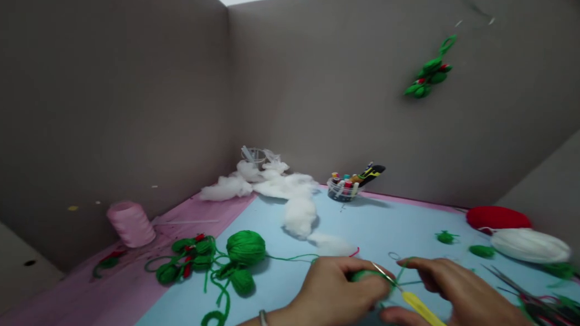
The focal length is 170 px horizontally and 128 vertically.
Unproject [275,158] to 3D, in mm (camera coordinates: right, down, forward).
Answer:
(-50, -20, 581)

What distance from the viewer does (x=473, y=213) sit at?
0.485m

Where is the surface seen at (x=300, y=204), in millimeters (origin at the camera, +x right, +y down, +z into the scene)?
(22, 127, 388)

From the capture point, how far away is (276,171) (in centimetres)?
54.7

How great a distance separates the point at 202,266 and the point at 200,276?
1.9 centimetres

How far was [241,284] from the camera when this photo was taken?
0.701ft

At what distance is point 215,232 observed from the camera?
0.330 meters

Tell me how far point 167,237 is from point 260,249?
7.82 inches

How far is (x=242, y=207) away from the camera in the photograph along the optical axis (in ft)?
1.429

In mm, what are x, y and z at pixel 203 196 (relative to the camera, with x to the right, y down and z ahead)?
(-221, 113, 410)

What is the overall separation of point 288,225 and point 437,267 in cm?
22.8

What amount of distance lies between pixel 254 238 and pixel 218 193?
210mm

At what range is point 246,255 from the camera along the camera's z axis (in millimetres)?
246

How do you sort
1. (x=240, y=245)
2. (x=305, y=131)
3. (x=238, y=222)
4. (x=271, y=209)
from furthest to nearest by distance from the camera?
(x=305, y=131) > (x=271, y=209) > (x=238, y=222) > (x=240, y=245)

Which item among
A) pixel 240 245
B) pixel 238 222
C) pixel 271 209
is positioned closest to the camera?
pixel 240 245

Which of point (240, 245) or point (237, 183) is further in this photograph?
point (237, 183)

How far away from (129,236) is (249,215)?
23.8 cm

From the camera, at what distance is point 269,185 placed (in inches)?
19.39

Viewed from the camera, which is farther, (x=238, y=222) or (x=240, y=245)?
(x=238, y=222)

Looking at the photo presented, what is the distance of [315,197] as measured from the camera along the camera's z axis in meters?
0.524

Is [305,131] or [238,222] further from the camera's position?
[305,131]

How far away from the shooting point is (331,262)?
0.194 metres

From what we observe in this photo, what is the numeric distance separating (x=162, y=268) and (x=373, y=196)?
1.893 ft
